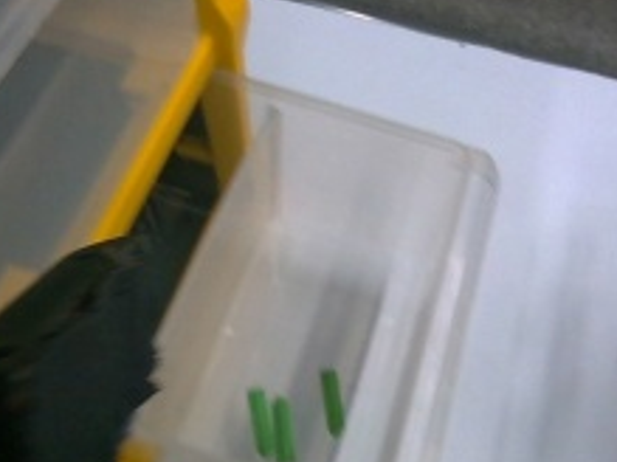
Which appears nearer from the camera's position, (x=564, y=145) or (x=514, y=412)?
(x=514, y=412)

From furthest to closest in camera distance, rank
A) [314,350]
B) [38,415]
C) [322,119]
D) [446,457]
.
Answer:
[314,350] → [446,457] → [322,119] → [38,415]

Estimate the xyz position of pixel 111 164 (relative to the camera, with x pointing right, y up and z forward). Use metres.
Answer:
(-0.052, 0.017, 0.165)

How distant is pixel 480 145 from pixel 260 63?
133 millimetres

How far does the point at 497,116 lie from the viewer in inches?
13.28

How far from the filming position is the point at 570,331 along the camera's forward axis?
10.89 inches

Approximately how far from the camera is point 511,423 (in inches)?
10.06

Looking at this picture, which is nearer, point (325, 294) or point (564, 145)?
point (325, 294)

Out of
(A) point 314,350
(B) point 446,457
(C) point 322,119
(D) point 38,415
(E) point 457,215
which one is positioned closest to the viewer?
(D) point 38,415

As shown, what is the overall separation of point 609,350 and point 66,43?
253mm

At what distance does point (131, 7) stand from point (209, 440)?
0.563ft

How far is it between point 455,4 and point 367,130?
1112 millimetres

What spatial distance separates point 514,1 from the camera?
1215 mm

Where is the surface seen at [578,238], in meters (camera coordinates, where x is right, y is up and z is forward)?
(0.136, -0.004, 0.301)

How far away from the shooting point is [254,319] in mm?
277

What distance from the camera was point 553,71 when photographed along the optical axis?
0.354 metres

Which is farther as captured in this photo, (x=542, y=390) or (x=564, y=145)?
(x=564, y=145)

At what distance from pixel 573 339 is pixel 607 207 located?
79mm

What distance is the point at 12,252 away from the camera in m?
0.134

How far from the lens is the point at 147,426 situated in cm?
15.9

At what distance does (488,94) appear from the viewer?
345 mm

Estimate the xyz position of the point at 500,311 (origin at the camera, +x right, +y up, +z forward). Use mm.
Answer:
(90, -38, 281)

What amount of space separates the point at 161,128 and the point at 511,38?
113.5cm
